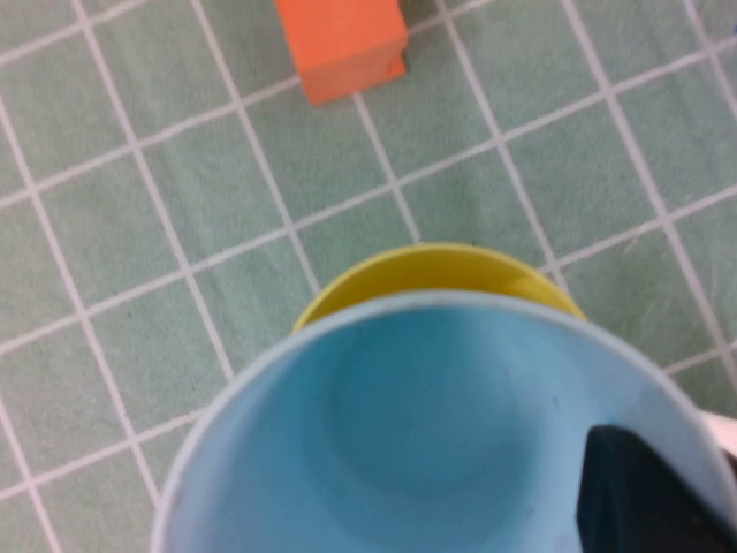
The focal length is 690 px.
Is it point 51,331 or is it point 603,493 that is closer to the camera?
point 603,493

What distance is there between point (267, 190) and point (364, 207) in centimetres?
3.6

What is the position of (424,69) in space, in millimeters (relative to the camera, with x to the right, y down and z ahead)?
(23, -80, 256)

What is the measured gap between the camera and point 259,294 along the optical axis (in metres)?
0.252

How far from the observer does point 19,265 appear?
254 mm

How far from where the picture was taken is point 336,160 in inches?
10.01

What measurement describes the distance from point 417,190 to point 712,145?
0.350 ft

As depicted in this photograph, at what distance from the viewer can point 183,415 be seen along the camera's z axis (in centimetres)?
25.0

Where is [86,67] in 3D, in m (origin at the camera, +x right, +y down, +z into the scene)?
(-0.100, -0.081, 0.258)

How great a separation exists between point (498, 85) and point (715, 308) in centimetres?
11.1

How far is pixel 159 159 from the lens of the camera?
0.255 m

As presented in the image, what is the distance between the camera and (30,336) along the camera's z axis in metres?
0.253

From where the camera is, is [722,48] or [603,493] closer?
[603,493]

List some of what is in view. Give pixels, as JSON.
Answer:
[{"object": "blue cup", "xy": [415, 427]}]

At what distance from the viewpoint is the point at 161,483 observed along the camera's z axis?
249mm

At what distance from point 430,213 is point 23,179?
0.149 meters

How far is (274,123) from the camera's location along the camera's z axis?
255 millimetres
